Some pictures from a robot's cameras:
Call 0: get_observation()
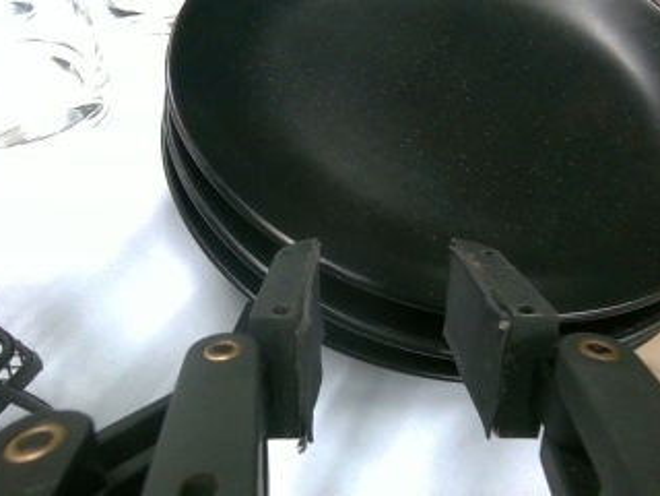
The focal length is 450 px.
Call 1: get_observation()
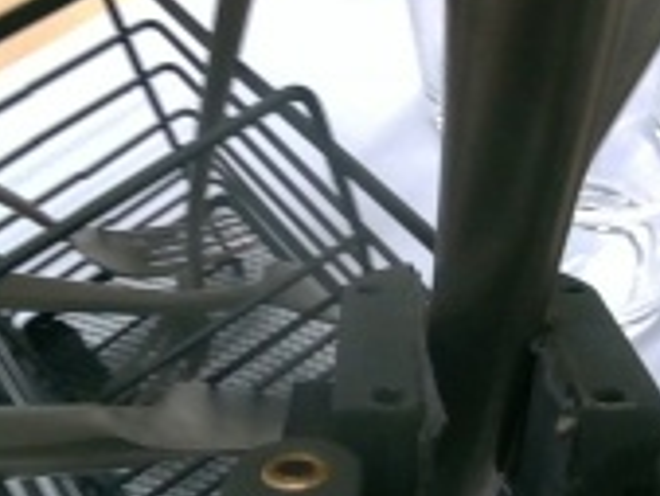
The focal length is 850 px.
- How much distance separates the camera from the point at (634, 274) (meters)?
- 0.26 meters.
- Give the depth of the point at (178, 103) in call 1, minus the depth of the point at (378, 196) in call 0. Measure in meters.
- 0.21 meters.
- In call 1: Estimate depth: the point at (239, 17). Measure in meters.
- 0.17 meters.
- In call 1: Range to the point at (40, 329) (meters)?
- 0.28 meters.
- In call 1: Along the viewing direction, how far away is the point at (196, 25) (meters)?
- 0.20 meters.
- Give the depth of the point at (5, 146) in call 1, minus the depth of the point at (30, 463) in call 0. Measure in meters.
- 0.31 meters.
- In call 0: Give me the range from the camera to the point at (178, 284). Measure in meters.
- 0.16 meters.
